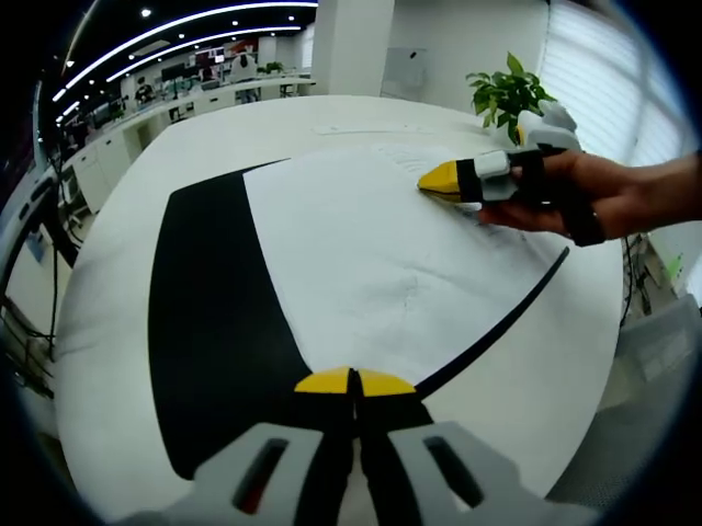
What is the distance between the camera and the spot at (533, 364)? 12.8 cm.
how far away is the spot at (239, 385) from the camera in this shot About 10.9 cm from the camera.
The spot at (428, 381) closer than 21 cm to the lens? Yes.
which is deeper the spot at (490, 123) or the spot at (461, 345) Farther: the spot at (490, 123)
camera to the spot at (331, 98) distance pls The spot at (331, 98) sits about 76.6 cm away.
